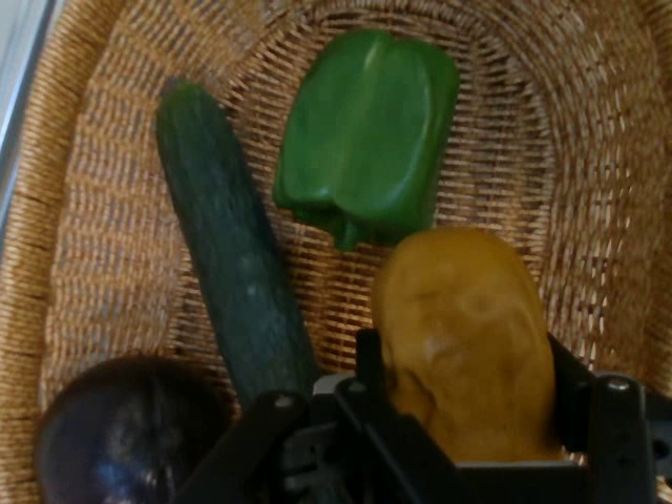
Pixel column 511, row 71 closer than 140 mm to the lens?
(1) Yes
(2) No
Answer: (2)
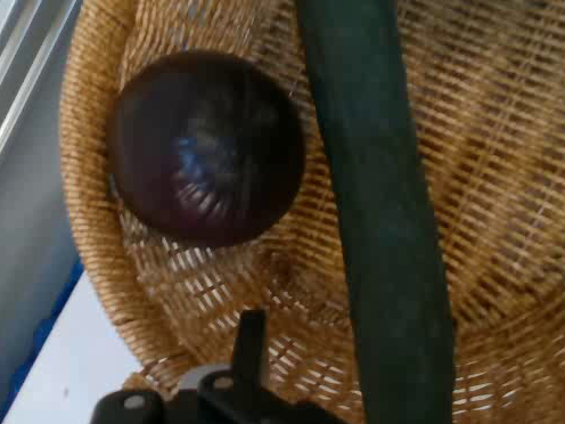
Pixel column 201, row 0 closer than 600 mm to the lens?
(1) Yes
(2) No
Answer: (1)
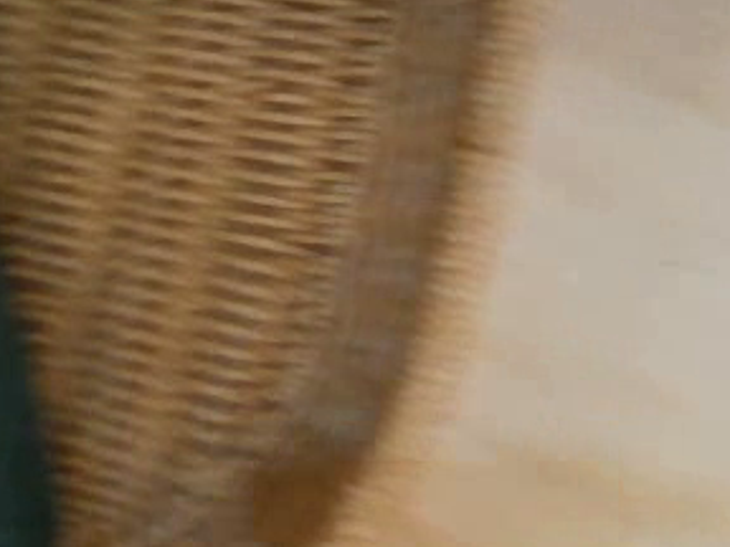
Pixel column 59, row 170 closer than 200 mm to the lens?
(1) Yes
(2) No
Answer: (2)
